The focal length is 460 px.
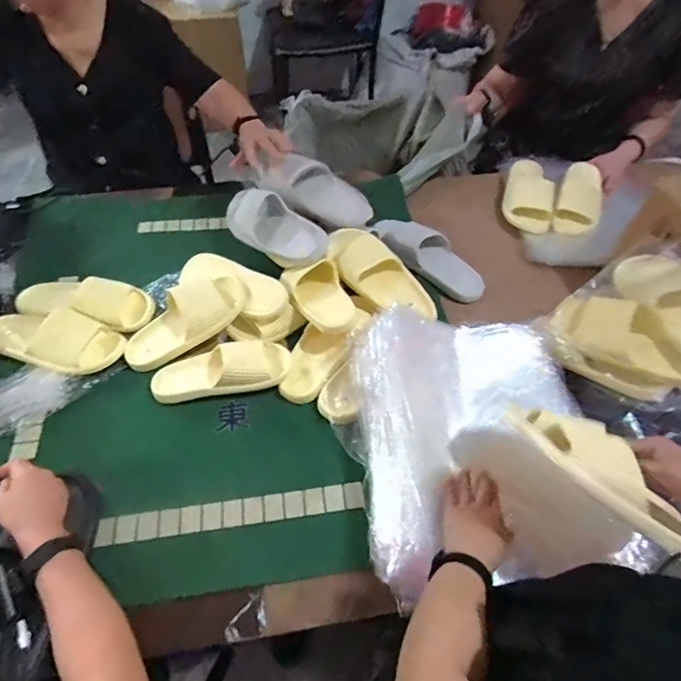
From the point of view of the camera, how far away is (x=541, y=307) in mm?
1110

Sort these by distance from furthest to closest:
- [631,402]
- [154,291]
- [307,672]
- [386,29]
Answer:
1. [386,29]
2. [307,672]
3. [154,291]
4. [631,402]

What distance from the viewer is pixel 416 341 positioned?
2.343 feet

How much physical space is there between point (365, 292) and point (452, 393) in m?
0.249

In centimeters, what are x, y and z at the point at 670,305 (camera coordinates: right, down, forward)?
(51.1, -5.4, 71.0)

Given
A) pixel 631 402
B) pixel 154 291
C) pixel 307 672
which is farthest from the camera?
pixel 307 672

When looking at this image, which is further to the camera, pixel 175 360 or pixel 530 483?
pixel 175 360

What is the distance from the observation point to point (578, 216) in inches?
38.24

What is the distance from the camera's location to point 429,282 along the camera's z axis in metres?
0.917

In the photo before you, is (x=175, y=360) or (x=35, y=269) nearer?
(x=175, y=360)

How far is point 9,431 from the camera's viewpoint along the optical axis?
73.6 centimetres

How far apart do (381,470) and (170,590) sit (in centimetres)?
33.5

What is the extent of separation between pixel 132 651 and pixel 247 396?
37.1cm

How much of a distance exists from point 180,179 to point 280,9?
1118 millimetres

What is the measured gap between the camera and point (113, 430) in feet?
2.322

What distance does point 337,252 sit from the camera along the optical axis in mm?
841

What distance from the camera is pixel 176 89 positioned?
1.133 m

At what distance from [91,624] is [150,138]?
3.651 feet

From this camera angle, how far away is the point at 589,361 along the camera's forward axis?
29.49 inches

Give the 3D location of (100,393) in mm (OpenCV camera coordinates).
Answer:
(-394, 87, 751)

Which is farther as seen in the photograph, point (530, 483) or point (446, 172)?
point (446, 172)

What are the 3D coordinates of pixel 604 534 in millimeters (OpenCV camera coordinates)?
(351, 258, 608)

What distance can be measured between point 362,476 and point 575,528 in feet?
0.987
